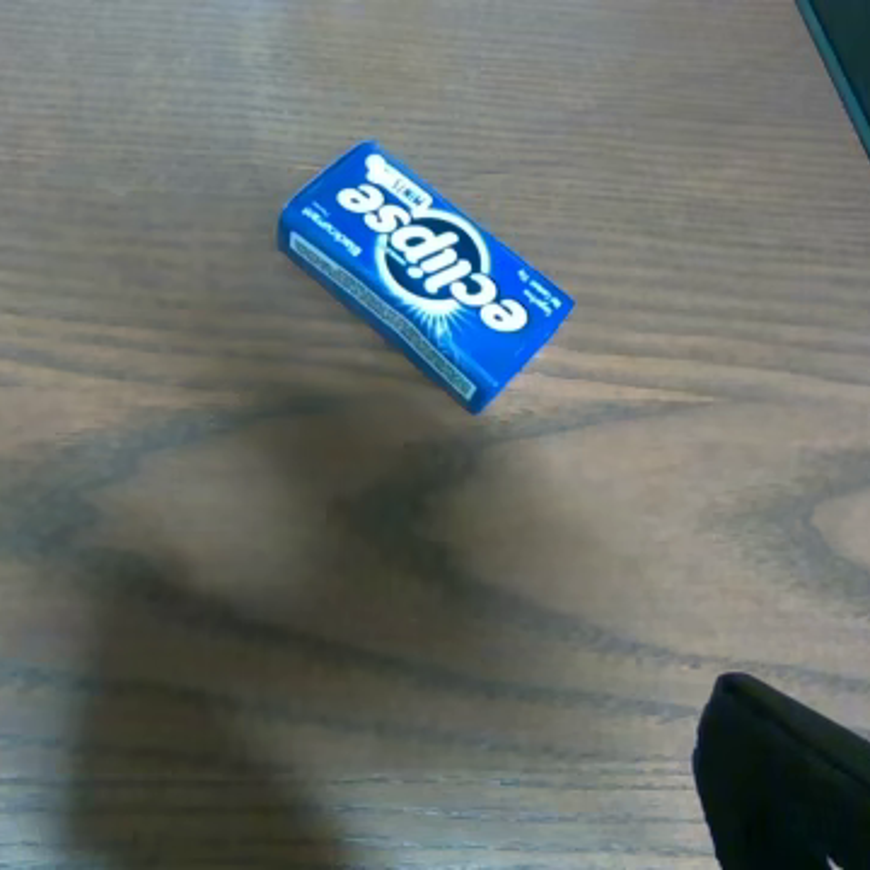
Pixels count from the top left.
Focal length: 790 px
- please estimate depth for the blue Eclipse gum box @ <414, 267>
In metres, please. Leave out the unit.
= 0.209
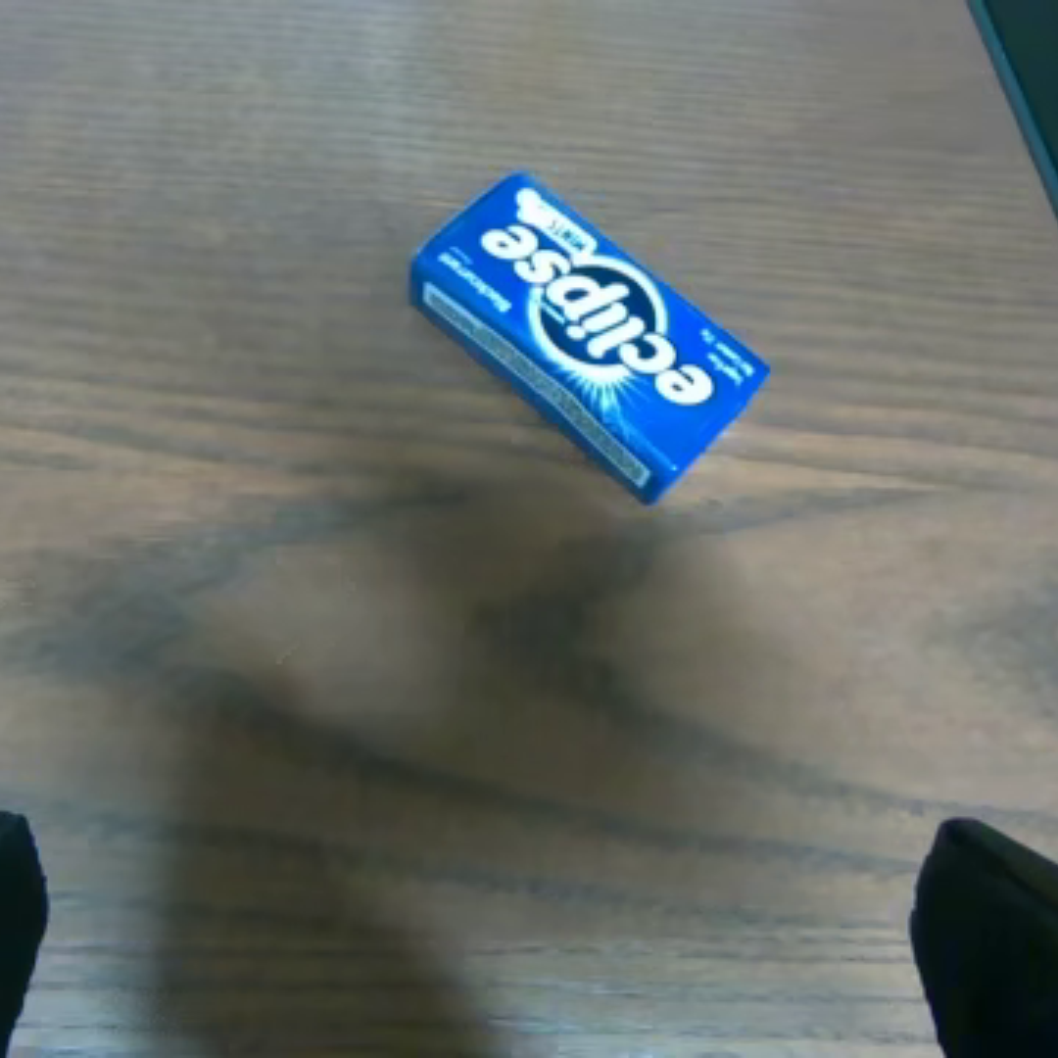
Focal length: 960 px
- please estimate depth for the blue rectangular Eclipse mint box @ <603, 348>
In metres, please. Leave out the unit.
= 0.208
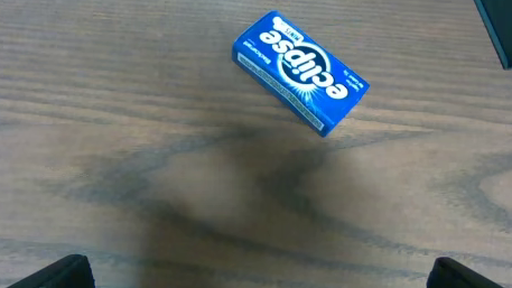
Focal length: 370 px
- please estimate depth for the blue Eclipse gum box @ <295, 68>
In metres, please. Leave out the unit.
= 0.209
